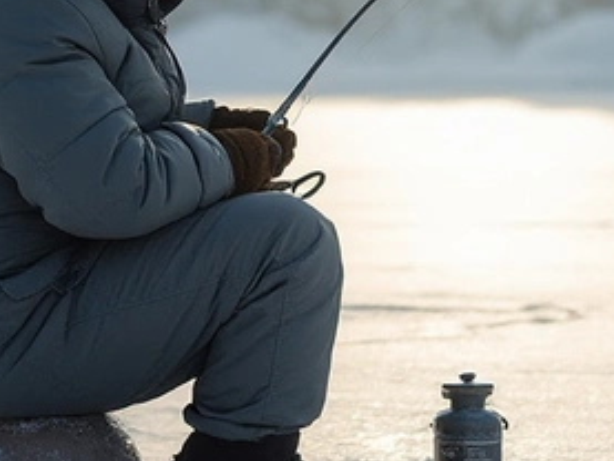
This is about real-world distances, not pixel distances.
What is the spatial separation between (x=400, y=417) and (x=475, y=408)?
4.88 feet

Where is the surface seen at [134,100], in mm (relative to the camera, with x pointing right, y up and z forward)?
(-327, 246, 3303)

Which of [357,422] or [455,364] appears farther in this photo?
[455,364]

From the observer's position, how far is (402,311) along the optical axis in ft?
23.7

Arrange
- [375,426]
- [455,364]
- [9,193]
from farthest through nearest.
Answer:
1. [455,364]
2. [375,426]
3. [9,193]

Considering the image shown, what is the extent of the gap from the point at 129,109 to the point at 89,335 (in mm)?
435

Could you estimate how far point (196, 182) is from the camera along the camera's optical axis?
10.6 feet

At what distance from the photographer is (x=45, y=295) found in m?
3.31

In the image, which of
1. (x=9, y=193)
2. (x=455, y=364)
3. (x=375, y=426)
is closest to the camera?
(x=9, y=193)

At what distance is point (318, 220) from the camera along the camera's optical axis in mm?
3376

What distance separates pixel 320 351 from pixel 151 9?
74cm

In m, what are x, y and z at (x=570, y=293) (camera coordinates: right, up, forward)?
(1.18, -0.29, 7.67)

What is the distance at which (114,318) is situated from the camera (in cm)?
329

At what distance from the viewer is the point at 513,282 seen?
316 inches

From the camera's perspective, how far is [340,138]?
56.9 ft

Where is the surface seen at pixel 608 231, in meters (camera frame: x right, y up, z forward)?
(1.76, -0.01, 9.98)

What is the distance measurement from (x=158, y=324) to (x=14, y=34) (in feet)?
1.99

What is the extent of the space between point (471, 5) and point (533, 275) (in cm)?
4385

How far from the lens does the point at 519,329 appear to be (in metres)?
6.74

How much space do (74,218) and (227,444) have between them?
586 millimetres

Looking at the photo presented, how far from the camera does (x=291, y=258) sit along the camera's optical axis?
10.9ft

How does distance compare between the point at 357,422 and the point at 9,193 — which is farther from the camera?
the point at 357,422
